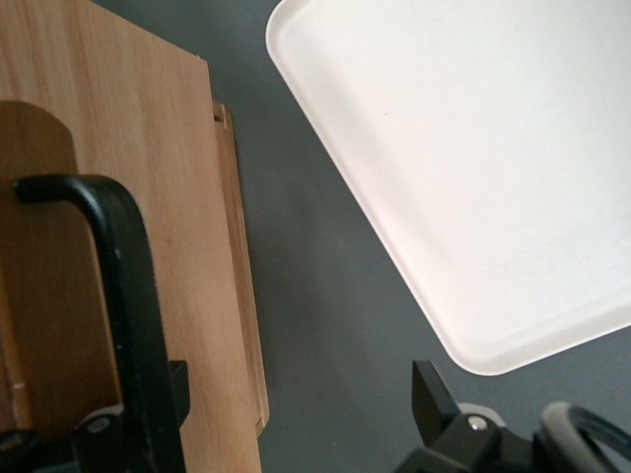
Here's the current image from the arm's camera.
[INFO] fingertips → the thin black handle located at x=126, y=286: 3.1 in.
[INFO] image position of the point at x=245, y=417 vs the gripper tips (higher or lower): Lower.
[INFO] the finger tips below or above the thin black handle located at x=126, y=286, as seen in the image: Below.
